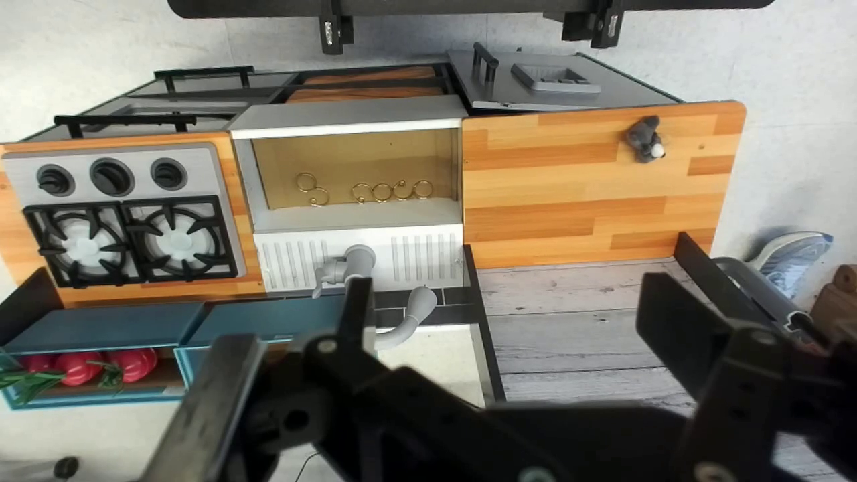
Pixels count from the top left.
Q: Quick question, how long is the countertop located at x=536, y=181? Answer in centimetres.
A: 42.7
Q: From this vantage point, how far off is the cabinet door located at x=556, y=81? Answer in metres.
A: 0.861
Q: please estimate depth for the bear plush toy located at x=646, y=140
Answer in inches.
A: 28.4
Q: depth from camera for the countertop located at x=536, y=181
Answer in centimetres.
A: 77.2
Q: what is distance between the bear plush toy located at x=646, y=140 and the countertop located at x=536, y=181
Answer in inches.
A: 6.6
